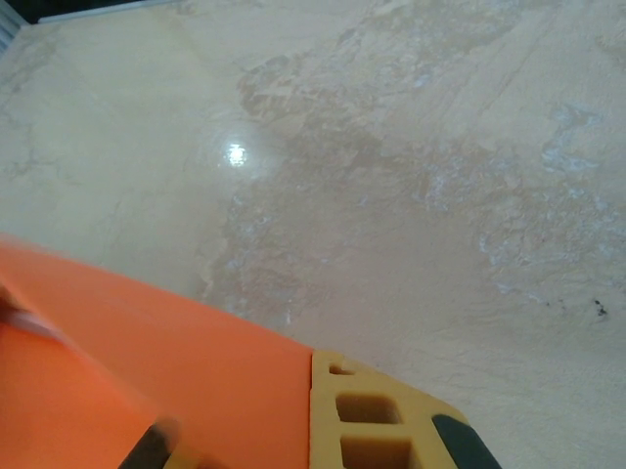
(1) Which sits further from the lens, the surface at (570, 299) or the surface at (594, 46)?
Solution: the surface at (594, 46)
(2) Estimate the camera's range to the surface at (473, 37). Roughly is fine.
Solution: 317 mm
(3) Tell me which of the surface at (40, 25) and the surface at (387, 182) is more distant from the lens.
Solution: the surface at (40, 25)
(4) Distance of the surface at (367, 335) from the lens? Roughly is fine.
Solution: 242 mm
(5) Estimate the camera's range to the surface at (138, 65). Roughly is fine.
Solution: 454 mm
